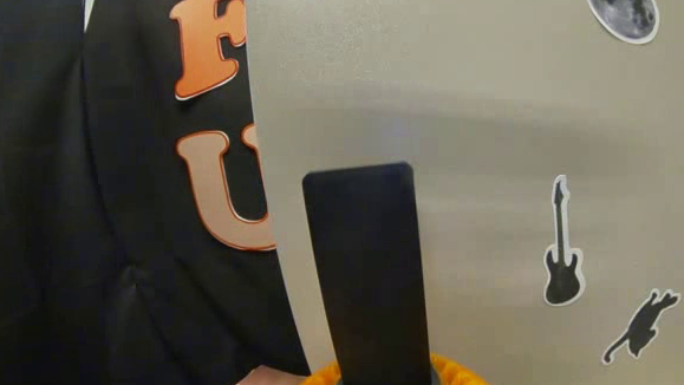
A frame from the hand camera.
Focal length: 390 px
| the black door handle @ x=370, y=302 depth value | 121 mm. |
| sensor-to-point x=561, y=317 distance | 166 mm. |
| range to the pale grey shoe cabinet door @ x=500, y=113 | 154 mm. |
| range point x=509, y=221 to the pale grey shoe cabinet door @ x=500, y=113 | 55 mm. |
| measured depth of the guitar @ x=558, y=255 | 162 mm. |
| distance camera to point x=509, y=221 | 160 mm. |
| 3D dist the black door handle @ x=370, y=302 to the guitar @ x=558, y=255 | 102 mm. |
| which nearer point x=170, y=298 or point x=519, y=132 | Point x=519, y=132. |
